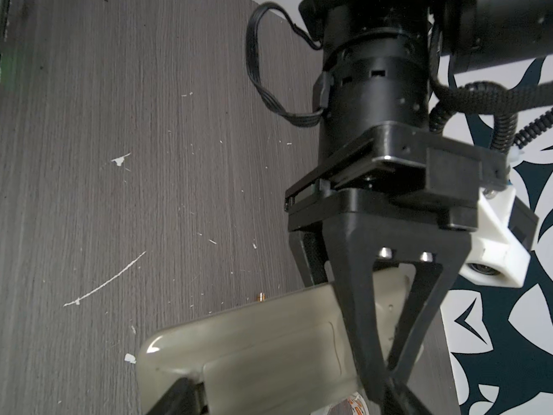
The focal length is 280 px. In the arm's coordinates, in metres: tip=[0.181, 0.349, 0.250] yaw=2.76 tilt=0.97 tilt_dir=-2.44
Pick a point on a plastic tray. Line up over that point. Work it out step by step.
Plastic tray: at (237, 324)
Where the gripper would land: (260, 385)
Offset right in the image ≈ -0.010 m
Offset up in the image ≈ 0.021 m
Image right, in the arm's axes = (cos(yaw), sin(yaw)) = (cos(2.76), sin(2.76)) = (-0.928, 0.372)
Image up, in the arm's axes = (-sin(yaw), cos(yaw)) = (-0.372, -0.928)
Move = offset right × image right + offset up × image up = -0.010 × (-0.928, 0.372) + 0.021 × (-0.372, -0.928) = (0.001, -0.023) m
Goal = tip + move = (0.181, 0.349) + (0.001, -0.023) = (0.182, 0.326) m
Distance to move = √(0.001² + (-0.023)²) = 0.023 m
Lined up already (within 0.02 m)? 0.023 ≥ 0.02, so no
